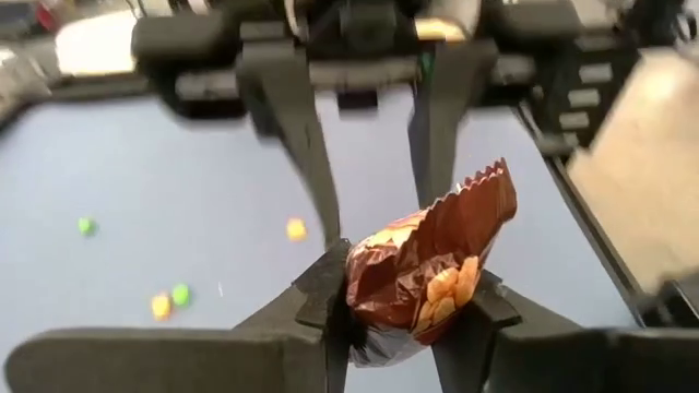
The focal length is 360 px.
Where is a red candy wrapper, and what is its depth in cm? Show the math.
Position in the image: (416, 262)
Edge pixels: (403, 218), (458, 310)
Size in the image = sqrt((458 - 403)^2 + (310 - 218)^2) = 107 px
True size: about 2.2 cm
Depth = focal length * true size / size in the image = 360 * 2.2 / 107 = 7.4 cm
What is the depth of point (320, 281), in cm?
7.7
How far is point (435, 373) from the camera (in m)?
0.253
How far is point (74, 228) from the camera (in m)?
0.379
